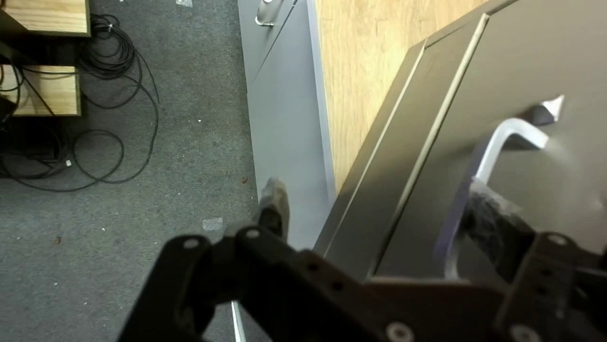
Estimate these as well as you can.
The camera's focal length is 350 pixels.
### What's the extra depth of pixel (135,191) beyond pixel (422,69) (inches)?
I'd say 29.0 inches.

### What's the extra depth of pixel (206,92) beyond the handle located at (491,152) (inches)?
I'd say 38.5 inches.

### Compute the norm of the vector from the handle located at (491,152) to pixel (548,221). (Unit: inches)
Best guess: 1.6 inches.

### in the picture how much farther away pixel (39,308) is than pixel (548,221)
(Unit: inches)
Pixel (39,308) is farther by 33.5 inches.

### Looking at this photo, what's the depth of pixel (247,65) (inches)?
The depth is 39.9 inches.

### Compute the depth of pixel (226,198) in camera coordinates. (Unit: inches)
The depth is 45.3 inches.

